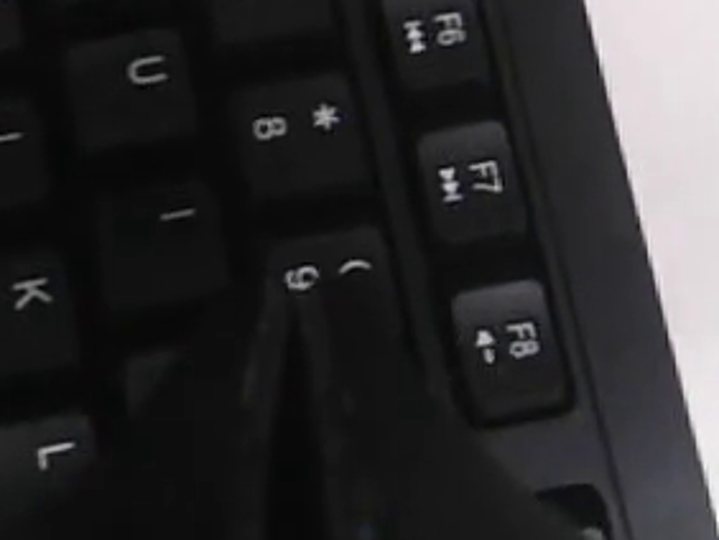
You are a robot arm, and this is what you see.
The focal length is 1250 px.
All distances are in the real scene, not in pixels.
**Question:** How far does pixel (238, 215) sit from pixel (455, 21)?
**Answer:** about 35 millimeters

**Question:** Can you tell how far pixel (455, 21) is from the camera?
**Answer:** about 149 millimeters

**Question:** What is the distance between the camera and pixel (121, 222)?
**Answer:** about 146 millimeters

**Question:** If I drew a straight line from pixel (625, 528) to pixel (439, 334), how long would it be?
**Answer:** about 30 millimeters

